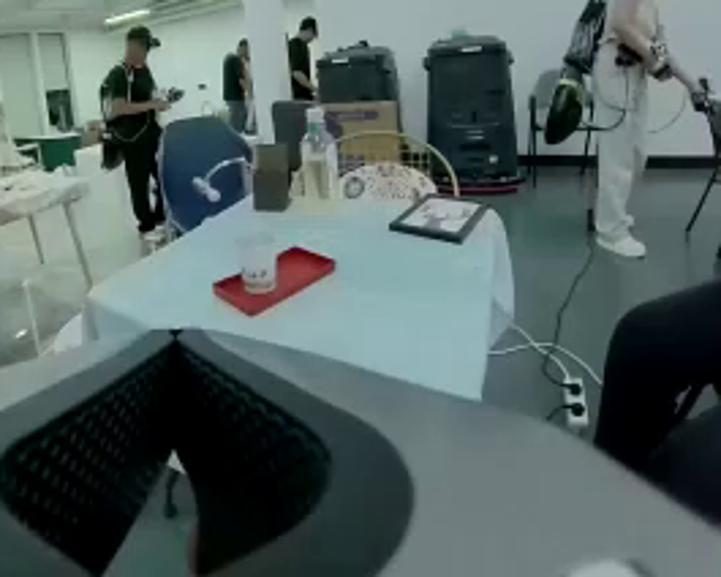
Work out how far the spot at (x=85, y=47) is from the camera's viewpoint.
Roughly 3.80 meters.

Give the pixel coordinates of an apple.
Can't see any apple.

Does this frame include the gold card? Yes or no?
No.

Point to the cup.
(x=257, y=265)

